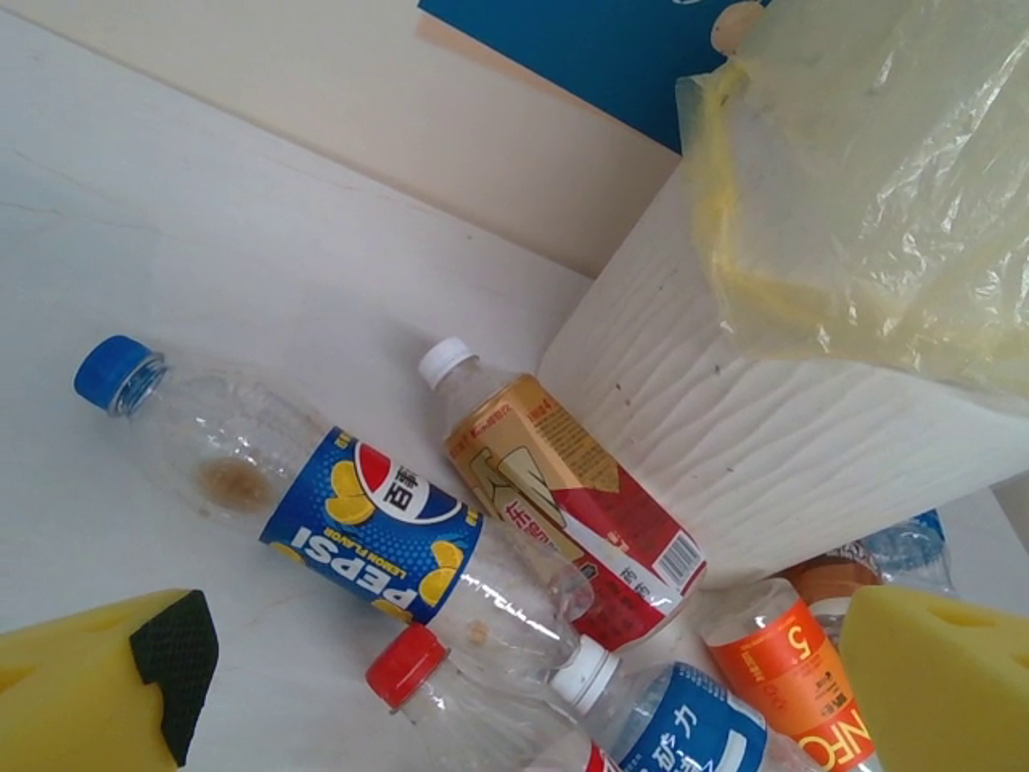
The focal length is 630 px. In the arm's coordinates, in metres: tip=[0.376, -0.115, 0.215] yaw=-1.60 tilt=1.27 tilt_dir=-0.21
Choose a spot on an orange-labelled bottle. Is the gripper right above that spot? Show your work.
Orange-labelled bottle: pixel (799, 663)
Spot straight below the gripper: below the image
Error right in the image ≈ 0.242 m
Error up in the image ≈ 0.081 m
Image right, in the arm's axes = (cos(yaw), sin(yaw)) = (cos(-1.60), sin(-1.60)) = (-0.029, -1.000)
Image up, in the arm's axes = (-sin(yaw), cos(yaw)) = (1.000, -0.029)
Move = error right × image right + error up × image up = 0.242 × (-0.029, -1.000) + 0.081 × (1.000, -0.029) = (0.074, -0.244) m
Target = tip + move = (0.376, -0.115) + (0.074, -0.244) = (0.450, -0.359) m
Length of the move = √(0.074² + (-0.244)²) = 0.255 m
Lined up (within 0.02 m)? 0.255 ≥ 0.02, so no
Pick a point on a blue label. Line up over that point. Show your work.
Blue label: pixel (684, 734)
Spot straight below the gripper: below the image
Error right in the image ≈ 0.159 m
Error up in the image ≈ 0.039 m
Image right, in the arm's axes = (cos(yaw), sin(yaw)) = (cos(-1.60), sin(-1.60)) = (-0.029, -1.000)
Image up, in the arm's axes = (-sin(yaw), cos(yaw)) = (1.000, -0.029)
Move = error right × image right + error up × image up = 0.159 × (-0.029, -1.000) + 0.039 × (1.000, -0.029) = (0.034, -0.160) m
Target = tip + move = (0.376, -0.115) + (0.034, -0.160) = (0.410, -0.275) m
Length of the move = √(0.034² + (-0.160)²) = 0.164 m
Lined up to begin with (within 0.02 m)? 0.164 ≥ 0.02, so no
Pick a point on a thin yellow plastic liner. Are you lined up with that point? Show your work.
Thin yellow plastic liner: pixel (869, 193)
Spot straight below the gripper: below the image
Error right in the image ≈ 0.112 m
Error up in the image ≈ 0.157 m
Image right, in the arm's axes = (cos(yaw), sin(yaw)) = (cos(-1.60), sin(-1.60)) = (-0.029, -1.000)
Image up, in the arm's axes = (-sin(yaw), cos(yaw)) = (1.000, -0.029)
Move = error right × image right + error up × image up = 0.112 × (-0.029, -1.000) + 0.157 × (1.000, -0.029) = (0.154, -0.117) m
Target = tip + move = (0.376, -0.115) + (0.154, -0.117) = (0.530, -0.232) m
Length of the move = √(0.154² + (-0.117)²) = 0.193 m
Lined up (within 0.02 m)? 0.193 ≥ 0.02, so no
